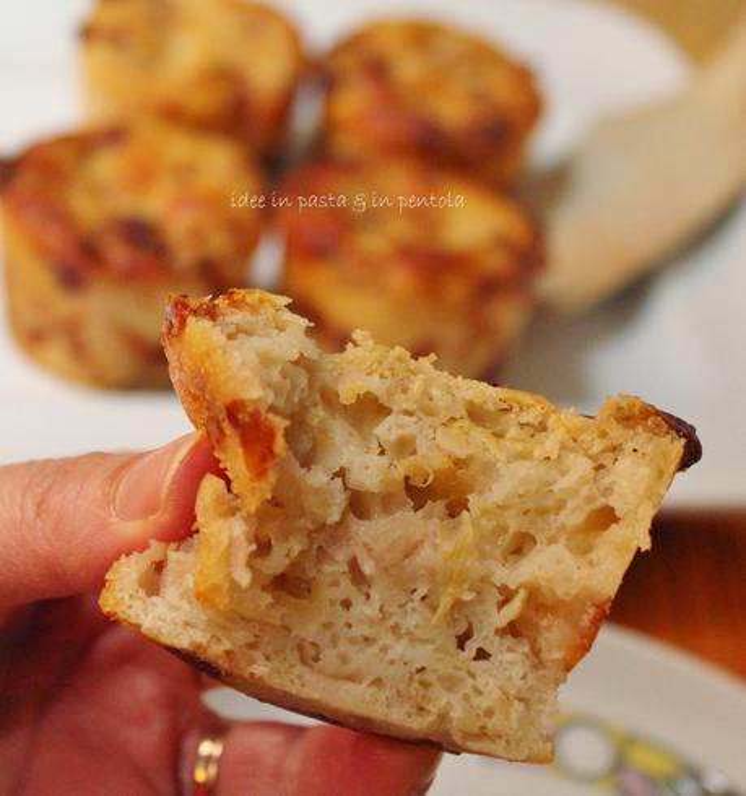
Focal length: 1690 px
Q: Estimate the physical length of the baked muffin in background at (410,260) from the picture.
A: 6.3 cm
